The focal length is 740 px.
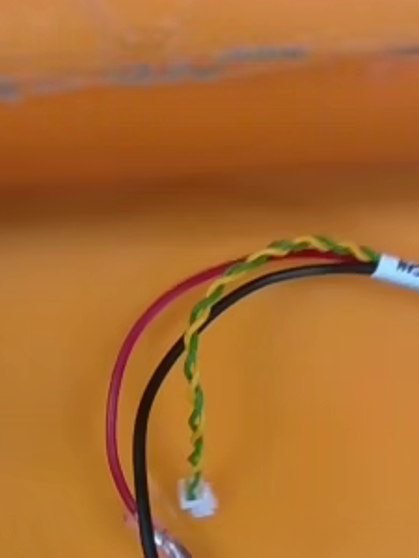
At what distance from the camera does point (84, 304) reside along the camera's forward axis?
140 mm

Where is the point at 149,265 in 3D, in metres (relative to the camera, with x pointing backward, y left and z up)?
(-0.140, 0.011, 0.002)

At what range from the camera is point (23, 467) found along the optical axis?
141mm

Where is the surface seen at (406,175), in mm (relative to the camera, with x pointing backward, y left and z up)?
(-139, -36, 18)

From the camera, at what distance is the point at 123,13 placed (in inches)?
2.90

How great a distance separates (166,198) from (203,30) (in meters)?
0.065

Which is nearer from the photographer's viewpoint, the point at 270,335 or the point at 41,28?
the point at 41,28

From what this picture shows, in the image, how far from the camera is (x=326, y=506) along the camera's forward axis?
0.467 feet

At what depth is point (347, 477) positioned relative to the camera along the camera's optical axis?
142 millimetres

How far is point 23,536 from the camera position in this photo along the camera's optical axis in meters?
0.142

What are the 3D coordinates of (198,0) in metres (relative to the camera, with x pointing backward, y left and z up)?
(-0.074, 0.001, 0.026)

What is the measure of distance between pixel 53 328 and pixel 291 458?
5.3cm

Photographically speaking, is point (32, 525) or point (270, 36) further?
point (32, 525)

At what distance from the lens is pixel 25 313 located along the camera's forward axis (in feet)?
0.458

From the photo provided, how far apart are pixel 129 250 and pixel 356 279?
0.043 meters

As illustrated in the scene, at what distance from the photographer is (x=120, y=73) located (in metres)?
0.075

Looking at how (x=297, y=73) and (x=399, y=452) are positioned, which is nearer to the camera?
(x=297, y=73)

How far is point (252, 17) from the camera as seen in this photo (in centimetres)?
7.4

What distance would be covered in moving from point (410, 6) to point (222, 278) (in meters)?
0.072

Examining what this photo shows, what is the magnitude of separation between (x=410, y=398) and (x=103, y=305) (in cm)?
6.2
